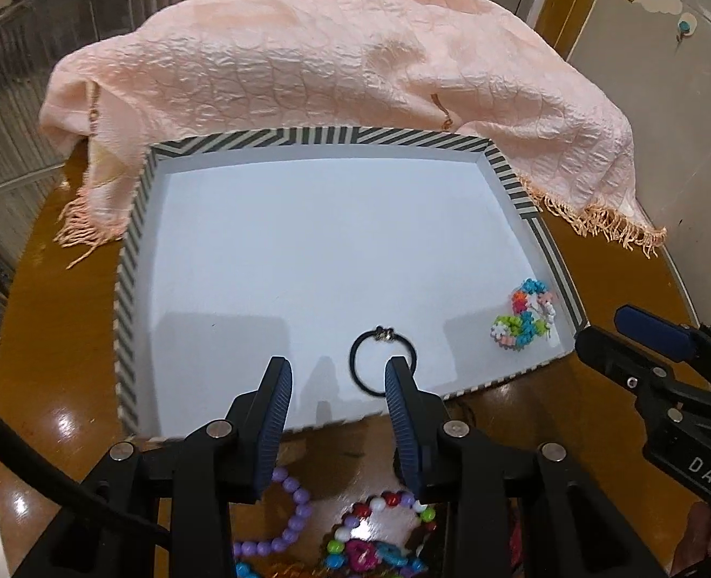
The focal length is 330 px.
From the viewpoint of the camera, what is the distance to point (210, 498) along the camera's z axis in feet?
0.175

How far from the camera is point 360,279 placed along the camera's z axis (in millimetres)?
240

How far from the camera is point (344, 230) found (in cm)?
25.7

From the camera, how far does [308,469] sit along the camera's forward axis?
0.177 metres

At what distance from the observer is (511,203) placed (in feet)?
0.963

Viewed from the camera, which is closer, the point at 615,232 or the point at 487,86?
the point at 487,86

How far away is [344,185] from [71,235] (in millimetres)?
257

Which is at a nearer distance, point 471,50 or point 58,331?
point 58,331

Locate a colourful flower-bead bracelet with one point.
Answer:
(526, 316)

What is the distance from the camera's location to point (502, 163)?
0.295 m

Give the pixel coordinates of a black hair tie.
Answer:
(381,363)

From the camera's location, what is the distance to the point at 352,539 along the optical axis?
156 millimetres

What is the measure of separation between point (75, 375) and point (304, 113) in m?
0.298

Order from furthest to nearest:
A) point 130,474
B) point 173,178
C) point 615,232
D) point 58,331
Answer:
point 615,232
point 173,178
point 58,331
point 130,474

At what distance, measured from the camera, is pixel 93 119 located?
17.8cm

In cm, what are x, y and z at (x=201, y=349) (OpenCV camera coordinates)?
(-9.9, 4.0, 19.4)

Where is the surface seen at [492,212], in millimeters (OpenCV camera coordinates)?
(136, -75, 303)

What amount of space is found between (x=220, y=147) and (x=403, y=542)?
32.4 cm

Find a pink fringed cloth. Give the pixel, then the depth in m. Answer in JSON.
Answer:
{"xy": [340, 65], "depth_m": 0.240}

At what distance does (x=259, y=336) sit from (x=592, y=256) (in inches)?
14.48
